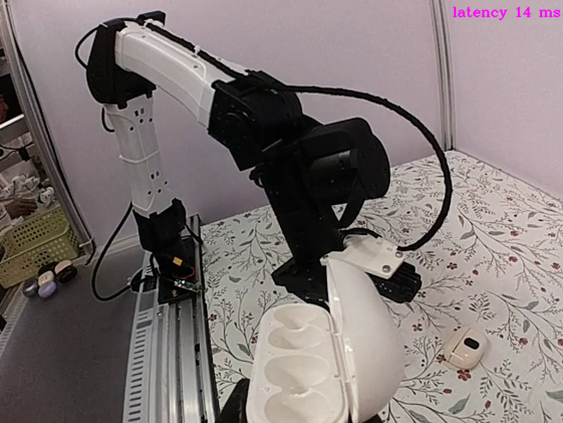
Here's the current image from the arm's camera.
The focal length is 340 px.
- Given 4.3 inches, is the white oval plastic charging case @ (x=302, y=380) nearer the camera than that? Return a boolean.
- True
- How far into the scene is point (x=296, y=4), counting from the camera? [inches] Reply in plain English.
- The depth is 27 inches.
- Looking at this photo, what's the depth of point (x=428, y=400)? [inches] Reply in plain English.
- Estimated at 12 inches.
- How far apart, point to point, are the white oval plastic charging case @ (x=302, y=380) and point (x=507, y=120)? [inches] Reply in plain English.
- Estimated: 32 inches.
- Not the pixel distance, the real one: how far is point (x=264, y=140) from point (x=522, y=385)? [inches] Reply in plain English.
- Roughly 15 inches.
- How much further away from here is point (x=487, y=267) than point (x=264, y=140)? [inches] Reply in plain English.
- Roughly 6 inches.
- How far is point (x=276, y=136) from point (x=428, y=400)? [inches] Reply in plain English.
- Around 12 inches, point to point.
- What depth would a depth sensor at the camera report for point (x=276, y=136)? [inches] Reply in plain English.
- It's 12 inches away.
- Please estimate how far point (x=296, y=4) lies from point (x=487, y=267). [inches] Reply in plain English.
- 26 inches or so.
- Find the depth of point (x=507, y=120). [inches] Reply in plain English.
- That's 26 inches.
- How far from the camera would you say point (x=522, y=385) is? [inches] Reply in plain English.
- Its depth is about 11 inches.
